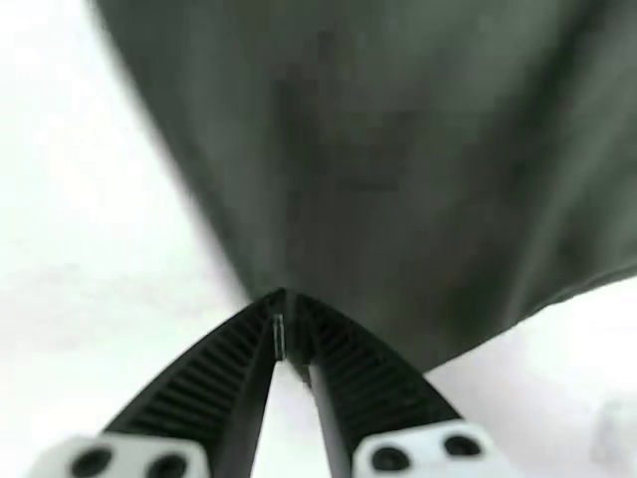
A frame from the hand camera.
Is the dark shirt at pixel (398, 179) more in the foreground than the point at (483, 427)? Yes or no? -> yes
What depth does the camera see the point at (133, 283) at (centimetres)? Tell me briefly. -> Seen from the camera, the point at (133, 283) lies at a depth of 16.0 centimeters.
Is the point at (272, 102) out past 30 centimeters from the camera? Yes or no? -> no
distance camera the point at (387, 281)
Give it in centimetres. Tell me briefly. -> The z-distance from the camera to the point at (387, 281) is 15.1 centimeters.
